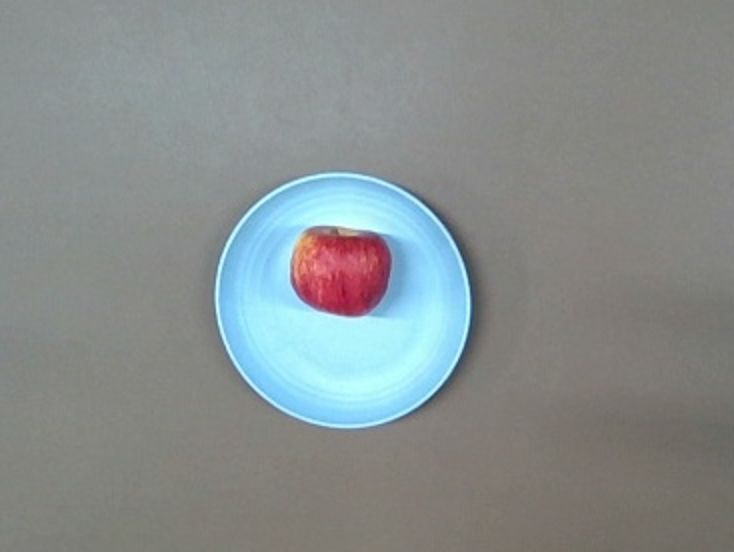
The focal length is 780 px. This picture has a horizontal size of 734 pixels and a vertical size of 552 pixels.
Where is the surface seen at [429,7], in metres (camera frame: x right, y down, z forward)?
(0.048, -0.201, 0.597)

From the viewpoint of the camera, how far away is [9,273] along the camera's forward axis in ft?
2.235

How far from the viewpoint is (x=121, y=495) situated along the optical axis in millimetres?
689

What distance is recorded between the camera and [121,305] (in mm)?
668

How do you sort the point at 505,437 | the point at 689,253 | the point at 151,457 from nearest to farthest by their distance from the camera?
the point at 689,253, the point at 505,437, the point at 151,457

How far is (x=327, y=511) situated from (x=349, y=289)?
0.216 m

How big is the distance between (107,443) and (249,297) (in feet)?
0.610

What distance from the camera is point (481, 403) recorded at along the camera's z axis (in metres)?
0.624

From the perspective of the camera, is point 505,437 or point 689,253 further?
point 505,437

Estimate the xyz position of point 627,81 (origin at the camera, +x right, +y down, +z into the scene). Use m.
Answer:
(0.197, -0.148, 0.577)

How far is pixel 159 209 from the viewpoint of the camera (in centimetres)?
65.3

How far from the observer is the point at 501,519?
632mm

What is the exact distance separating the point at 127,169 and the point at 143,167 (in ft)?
0.043

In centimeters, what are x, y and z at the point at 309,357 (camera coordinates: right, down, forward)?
(-4.5, 6.6, 63.5)

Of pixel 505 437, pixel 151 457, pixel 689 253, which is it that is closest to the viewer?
pixel 689 253

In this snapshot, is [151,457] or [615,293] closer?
[615,293]

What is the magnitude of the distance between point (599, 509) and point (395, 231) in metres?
0.285

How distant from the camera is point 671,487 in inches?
23.77

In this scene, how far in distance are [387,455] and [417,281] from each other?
150mm

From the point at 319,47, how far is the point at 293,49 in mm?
20

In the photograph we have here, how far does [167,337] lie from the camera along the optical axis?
66.4 cm

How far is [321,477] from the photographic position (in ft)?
2.151

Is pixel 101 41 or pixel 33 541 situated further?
pixel 33 541
